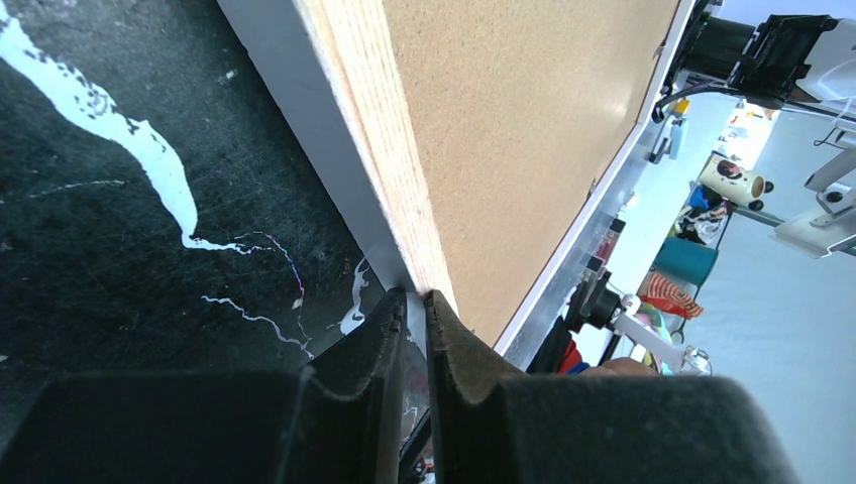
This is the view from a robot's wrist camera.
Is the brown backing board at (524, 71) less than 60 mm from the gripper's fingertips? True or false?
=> false
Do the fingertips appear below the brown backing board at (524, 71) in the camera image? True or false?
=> true
